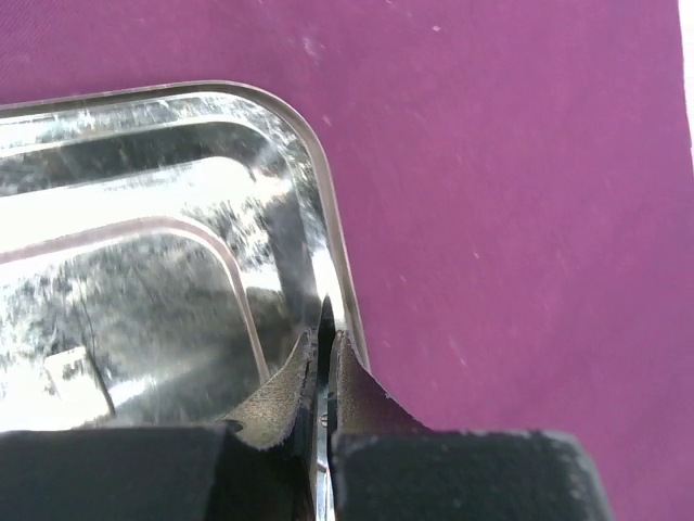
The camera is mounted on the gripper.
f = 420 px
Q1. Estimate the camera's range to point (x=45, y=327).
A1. 126 mm

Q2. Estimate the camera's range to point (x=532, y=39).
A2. 183 mm

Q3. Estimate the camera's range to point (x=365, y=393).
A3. 88 mm

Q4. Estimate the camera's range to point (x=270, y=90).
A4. 141 mm

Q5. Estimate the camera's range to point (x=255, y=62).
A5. 137 mm

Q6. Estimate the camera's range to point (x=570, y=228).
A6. 215 mm

